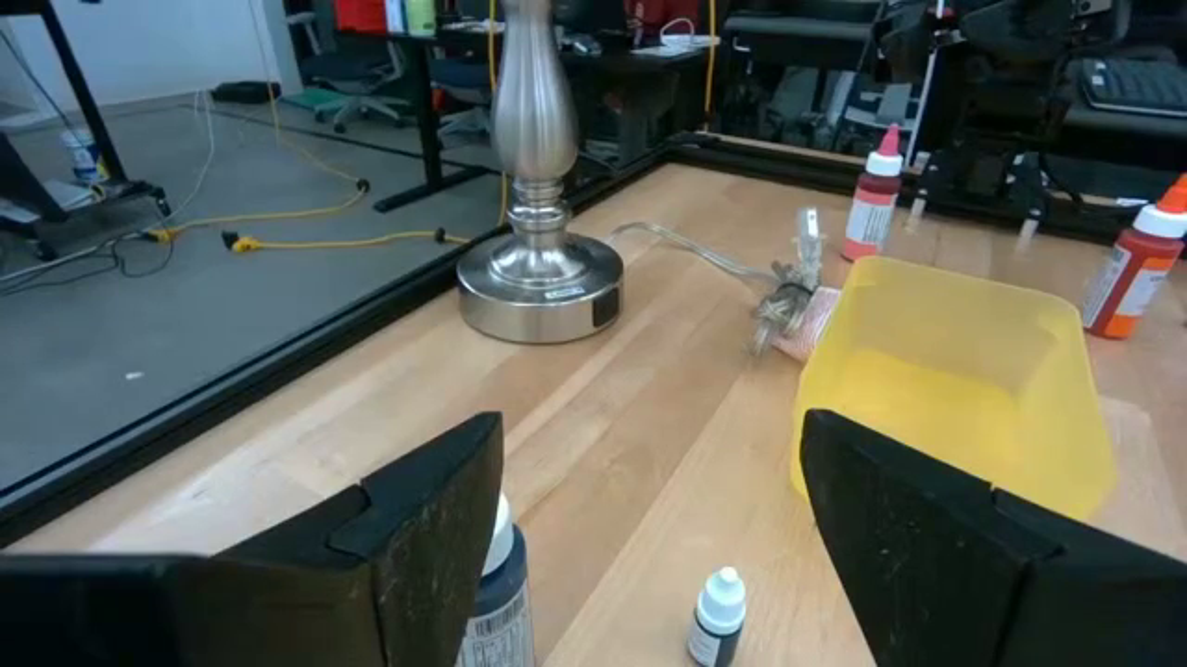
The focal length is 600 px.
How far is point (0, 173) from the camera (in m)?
1.819
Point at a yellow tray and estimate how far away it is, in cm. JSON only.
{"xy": [950, 358], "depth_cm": 39.7}
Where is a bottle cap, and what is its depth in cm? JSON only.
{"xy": [724, 595], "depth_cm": 21.6}
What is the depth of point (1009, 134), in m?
0.606
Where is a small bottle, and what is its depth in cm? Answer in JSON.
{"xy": [1147, 247], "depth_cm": 41.3}
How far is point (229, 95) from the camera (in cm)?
334.2
